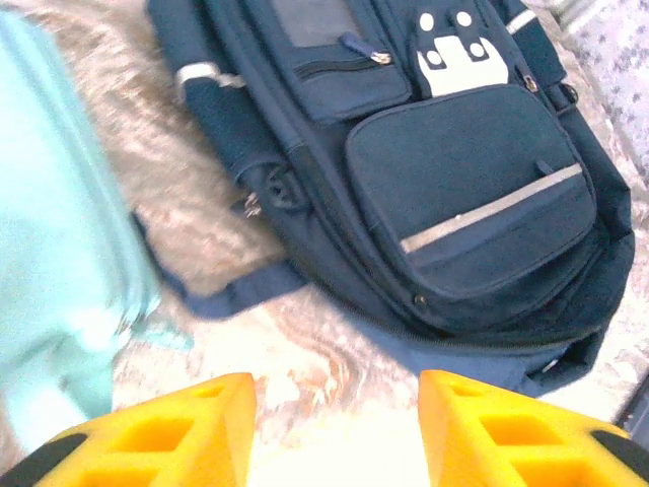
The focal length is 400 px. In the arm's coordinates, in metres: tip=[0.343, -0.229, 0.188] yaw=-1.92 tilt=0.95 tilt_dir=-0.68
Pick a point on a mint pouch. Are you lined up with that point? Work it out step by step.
Mint pouch: pixel (50, 255)
Spot straight below the gripper: (232, 411)
Gap right in the picture: about -0.091 m
Gap up in the picture: about 0.063 m
Picture right, in the arm's axes = (cos(yaw), sin(yaw)) = (cos(-1.92), sin(-1.92)) = (-0.342, -0.940)
Picture up, in the arm's axes = (-sin(yaw), cos(yaw)) = (0.940, -0.342)
Move = gap right * picture right + gap up * picture up = -0.091 * (-0.342, -0.940) + 0.063 * (0.940, -0.342) = (0.090, 0.064) m
New position = tip + move = (0.343, -0.229) + (0.090, 0.064) = (0.433, -0.165) m
Distance to move = sqrt(0.090^2 + 0.064^2) = 0.110 m
Lined up (within 0.02 m)? 0.110 >= 0.02, so no
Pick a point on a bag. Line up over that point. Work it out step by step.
Bag: pixel (456, 182)
Spot straight below the gripper: (232, 411)
Gap right in the picture: about 0.152 m
Gap up in the picture: about 0.166 m
Picture right, in the arm's axes = (cos(yaw), sin(yaw)) = (cos(-1.92), sin(-1.92)) = (-0.342, -0.940)
Picture up, in the arm's axes = (-sin(yaw), cos(yaw)) = (0.940, -0.342)
Move = gap right * picture right + gap up * picture up = 0.152 * (-0.342, -0.940) + 0.166 * (0.940, -0.342) = (0.104, -0.200) m
New position = tip + move = (0.343, -0.229) + (0.104, -0.200) = (0.447, -0.429) m
Distance to move = sqrt(0.104^2 + (-0.200)^2) = 0.225 m
Already lined up (within 0.02 m)? 0.225 >= 0.02, so no
